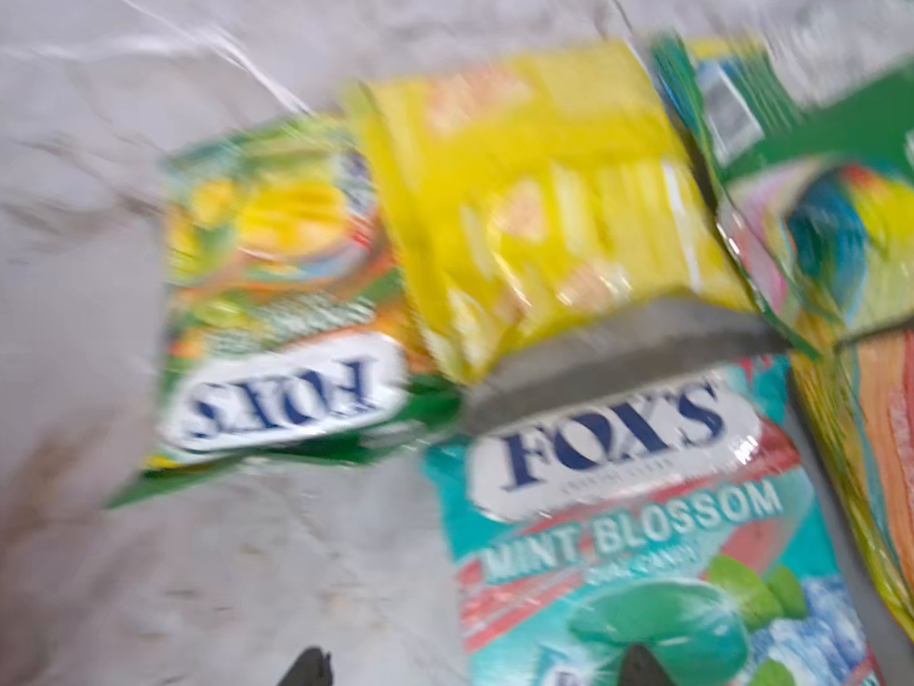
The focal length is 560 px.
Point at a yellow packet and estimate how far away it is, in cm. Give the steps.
Pixel: (545, 212)
Opposite edges: (394, 239), (688, 161)
Span in pixels = √((688 − 394)² + (239 − 161)²) = 304 px
Physical span ≈ 11.0 cm
Depth = focal length × physical span / span in pixels = 560 × 11.0 / 304 = 20.3 cm
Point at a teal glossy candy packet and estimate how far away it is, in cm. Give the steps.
Pixel: (633, 522)
Opposite edges: (470, 671), (850, 600)
Span in pixels = √((850 − 470)² + (671 − 600)²) = 387 px
Physical span ≈ 11.8 cm
Depth = focal length × physical span / span in pixels = 560 × 11.8 / 387 = 17.1 cm
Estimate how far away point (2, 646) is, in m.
0.24
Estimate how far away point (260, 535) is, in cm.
23.2
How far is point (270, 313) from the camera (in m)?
0.23
